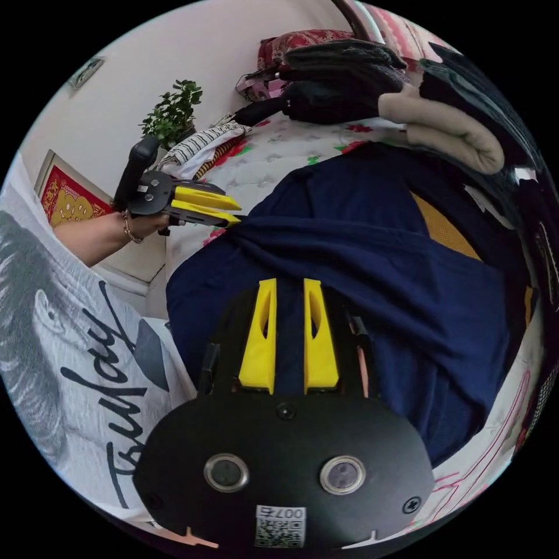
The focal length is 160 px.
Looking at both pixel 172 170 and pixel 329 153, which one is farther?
pixel 172 170

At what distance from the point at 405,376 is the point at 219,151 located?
0.82 m

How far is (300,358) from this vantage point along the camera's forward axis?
0.19 m

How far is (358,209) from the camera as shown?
22.8 centimetres

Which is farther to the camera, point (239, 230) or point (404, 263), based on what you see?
point (239, 230)

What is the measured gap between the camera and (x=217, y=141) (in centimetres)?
44.8

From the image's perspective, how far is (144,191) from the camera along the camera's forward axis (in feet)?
0.54

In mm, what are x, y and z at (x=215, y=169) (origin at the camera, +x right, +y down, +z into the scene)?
(-230, -420, 493)

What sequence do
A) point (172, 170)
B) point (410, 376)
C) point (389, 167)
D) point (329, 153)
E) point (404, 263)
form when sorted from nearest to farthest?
point (410, 376), point (404, 263), point (389, 167), point (329, 153), point (172, 170)

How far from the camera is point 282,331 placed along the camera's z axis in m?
0.20

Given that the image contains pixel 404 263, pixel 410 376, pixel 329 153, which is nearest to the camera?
pixel 410 376

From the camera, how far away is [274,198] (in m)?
0.29

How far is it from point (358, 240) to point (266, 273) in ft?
0.46

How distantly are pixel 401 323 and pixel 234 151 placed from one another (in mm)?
728

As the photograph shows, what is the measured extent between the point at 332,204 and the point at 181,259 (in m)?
0.35

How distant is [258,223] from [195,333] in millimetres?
214

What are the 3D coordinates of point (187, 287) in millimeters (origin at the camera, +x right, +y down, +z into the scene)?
(-179, 7, 296)

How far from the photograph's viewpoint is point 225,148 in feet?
1.67

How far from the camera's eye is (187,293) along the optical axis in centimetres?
29.0

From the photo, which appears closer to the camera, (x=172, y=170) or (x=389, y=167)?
(x=389, y=167)

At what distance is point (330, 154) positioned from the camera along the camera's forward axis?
1.045 ft

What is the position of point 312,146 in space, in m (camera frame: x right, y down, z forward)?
(0.097, -0.381, 0.354)

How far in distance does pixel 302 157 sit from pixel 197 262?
1.192 ft
